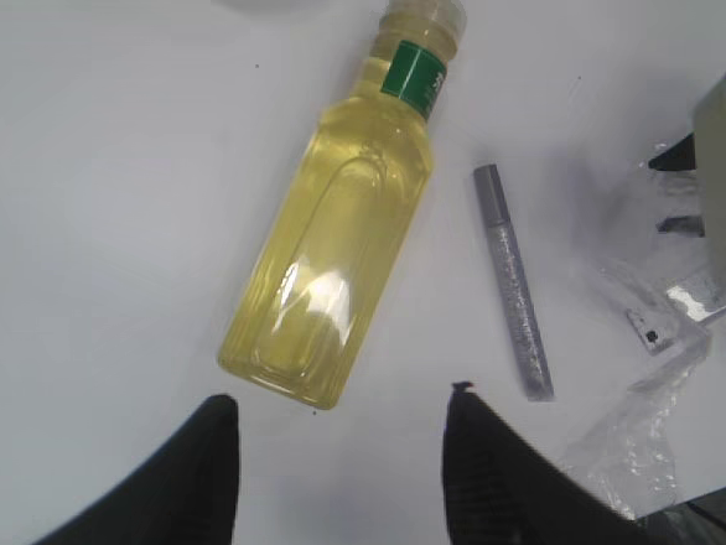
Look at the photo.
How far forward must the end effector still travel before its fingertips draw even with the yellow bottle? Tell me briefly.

0.160 metres from the fingertips.

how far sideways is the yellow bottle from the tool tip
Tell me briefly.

Estimate: 0.003 metres left.

